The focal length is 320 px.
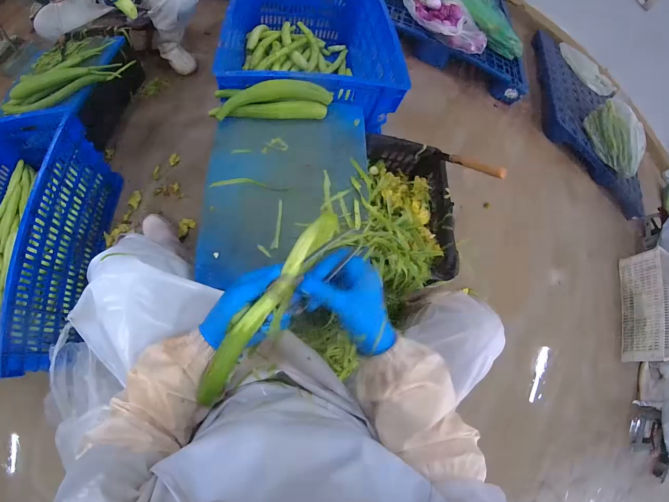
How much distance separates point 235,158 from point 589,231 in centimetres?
169.5

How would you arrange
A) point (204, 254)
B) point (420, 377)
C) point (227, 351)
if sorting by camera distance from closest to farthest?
point (227, 351), point (420, 377), point (204, 254)

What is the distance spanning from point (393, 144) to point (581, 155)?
1301mm

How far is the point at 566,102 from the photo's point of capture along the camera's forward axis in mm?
1324

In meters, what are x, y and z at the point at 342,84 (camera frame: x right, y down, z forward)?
(0.028, -0.409, 0.712)

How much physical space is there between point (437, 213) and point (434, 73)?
0.90m

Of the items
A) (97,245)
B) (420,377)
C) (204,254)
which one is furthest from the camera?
(97,245)

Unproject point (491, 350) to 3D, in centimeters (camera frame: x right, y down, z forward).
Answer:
(28.0, 16.6, 49.5)

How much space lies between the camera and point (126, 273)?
0.37 m

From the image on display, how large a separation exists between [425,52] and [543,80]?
81.0 centimetres

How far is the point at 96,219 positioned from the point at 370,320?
858mm

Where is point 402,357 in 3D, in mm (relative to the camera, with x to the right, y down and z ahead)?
(82, 123, 356)

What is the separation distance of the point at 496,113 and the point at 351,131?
968mm

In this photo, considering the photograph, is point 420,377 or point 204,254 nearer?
point 420,377

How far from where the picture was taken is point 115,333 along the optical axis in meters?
0.37

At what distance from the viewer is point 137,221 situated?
877 millimetres

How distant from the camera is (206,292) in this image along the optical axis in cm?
45.1

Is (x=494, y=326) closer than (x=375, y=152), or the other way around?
(x=494, y=326)

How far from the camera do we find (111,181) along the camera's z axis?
82.0 cm

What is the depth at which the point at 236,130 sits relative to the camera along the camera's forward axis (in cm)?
65.0

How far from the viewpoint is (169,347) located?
338 mm

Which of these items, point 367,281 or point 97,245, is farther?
point 97,245

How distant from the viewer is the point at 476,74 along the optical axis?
124.7cm
